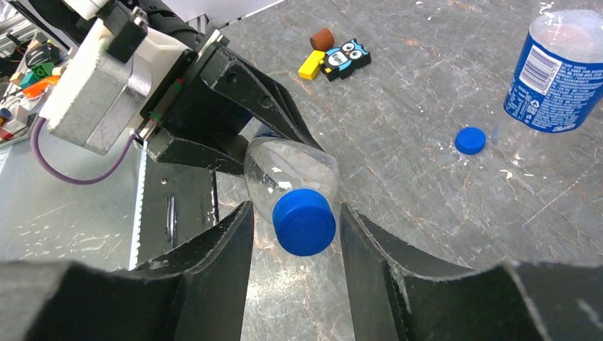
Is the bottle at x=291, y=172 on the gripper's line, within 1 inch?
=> yes
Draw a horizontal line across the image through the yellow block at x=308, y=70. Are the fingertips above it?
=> no
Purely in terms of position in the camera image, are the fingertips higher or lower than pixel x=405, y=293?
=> higher
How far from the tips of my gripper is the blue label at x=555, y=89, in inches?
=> 8.6 inches
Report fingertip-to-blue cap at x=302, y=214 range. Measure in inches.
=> 0.4 inches
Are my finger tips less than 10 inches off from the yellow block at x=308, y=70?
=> no
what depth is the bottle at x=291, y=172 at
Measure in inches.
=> 7.1 inches
